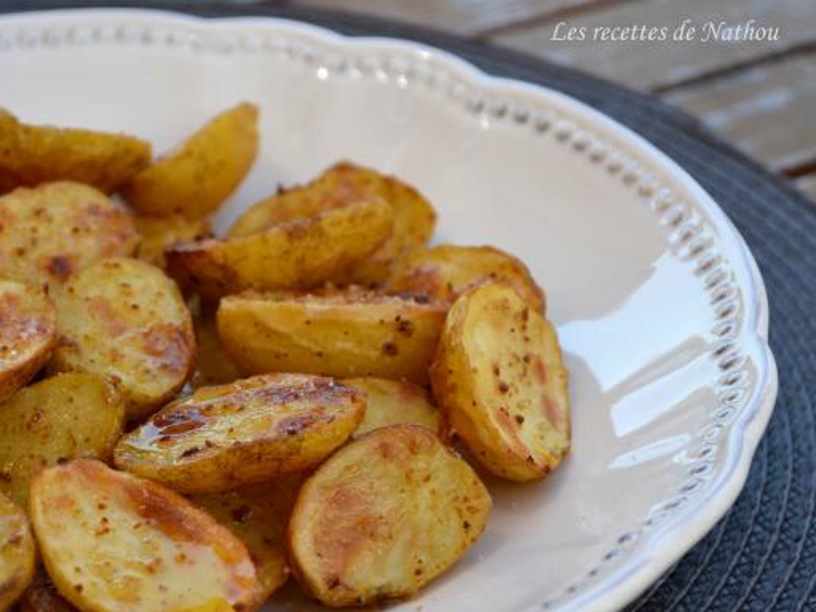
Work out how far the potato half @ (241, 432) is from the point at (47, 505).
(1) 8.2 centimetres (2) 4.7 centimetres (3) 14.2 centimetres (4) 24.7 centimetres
(2) 4.7 centimetres
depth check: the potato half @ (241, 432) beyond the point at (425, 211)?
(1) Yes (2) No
(2) No
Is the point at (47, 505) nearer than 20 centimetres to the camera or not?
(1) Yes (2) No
(2) No
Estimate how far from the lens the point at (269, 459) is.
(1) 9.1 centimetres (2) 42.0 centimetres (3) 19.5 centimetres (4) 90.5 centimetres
(2) 42.0 centimetres
